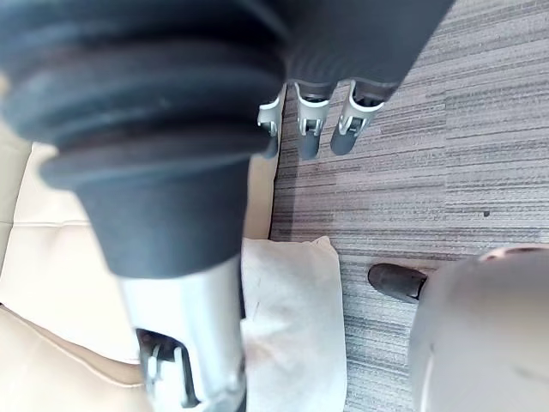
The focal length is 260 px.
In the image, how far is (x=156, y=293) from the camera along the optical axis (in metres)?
0.068

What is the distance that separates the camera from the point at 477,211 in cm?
50.7

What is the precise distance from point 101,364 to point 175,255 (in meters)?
0.482

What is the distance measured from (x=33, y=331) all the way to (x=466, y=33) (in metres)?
1.142

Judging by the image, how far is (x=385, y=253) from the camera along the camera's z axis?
577 millimetres

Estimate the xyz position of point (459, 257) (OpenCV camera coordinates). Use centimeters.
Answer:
(38.0, 8.3, 50.8)

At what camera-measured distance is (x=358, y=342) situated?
571 millimetres

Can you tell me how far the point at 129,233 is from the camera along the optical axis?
0.210 ft

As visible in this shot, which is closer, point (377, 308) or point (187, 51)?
point (187, 51)

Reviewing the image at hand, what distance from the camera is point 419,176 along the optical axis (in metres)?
0.572

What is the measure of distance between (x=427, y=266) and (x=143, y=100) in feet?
2.011

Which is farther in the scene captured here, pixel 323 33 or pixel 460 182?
pixel 460 182

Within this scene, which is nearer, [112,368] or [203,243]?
[203,243]

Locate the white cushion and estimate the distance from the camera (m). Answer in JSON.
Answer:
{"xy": [292, 318], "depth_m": 0.377}

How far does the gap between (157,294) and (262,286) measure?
0.990 feet

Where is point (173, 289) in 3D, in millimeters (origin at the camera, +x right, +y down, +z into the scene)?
(-24, 19, 67)

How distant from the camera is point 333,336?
0.463 metres

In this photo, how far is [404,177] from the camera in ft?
1.927
